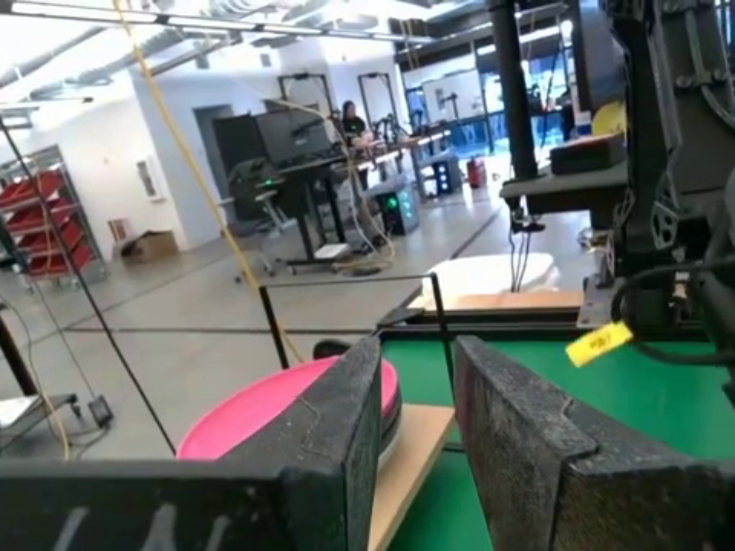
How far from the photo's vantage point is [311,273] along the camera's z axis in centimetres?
428.3

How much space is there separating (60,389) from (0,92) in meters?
4.01

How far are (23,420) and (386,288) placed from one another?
2270 mm

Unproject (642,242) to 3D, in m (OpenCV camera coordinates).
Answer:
(0.308, -0.037, 0.547)

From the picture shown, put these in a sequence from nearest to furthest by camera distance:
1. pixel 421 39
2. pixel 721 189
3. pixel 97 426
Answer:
1. pixel 721 189
2. pixel 97 426
3. pixel 421 39

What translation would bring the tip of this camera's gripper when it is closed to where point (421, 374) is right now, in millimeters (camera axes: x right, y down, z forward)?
(56, 104, 512)

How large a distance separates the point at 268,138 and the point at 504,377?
4.41 m

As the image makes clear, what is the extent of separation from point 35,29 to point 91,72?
0.63 m

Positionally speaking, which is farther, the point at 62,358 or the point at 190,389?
the point at 62,358

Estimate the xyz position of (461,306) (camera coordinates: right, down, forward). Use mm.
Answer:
(148, 49, 776)

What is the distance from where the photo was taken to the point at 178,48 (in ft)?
18.23

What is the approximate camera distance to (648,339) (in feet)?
1.88

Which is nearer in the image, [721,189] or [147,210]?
[721,189]

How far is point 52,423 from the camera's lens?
270.5 centimetres

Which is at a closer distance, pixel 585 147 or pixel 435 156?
pixel 585 147

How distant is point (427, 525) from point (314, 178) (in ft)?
13.46

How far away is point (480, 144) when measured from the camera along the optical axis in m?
5.26

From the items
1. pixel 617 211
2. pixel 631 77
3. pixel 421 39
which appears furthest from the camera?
pixel 421 39

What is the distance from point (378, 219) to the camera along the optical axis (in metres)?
4.79

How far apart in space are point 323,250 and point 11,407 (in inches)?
100.61

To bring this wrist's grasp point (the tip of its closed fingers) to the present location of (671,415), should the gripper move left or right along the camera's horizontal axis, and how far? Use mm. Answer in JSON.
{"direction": "right", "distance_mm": 261}

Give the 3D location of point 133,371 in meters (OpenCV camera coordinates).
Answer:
(-1.494, 0.614, 3.181)

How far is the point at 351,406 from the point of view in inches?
2.88

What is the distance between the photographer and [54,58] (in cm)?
529.3

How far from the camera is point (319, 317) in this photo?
3.34 m

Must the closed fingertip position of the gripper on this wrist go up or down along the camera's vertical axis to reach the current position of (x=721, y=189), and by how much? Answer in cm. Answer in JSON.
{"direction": "up", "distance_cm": 8.0}

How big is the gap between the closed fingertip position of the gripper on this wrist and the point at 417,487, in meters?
0.31
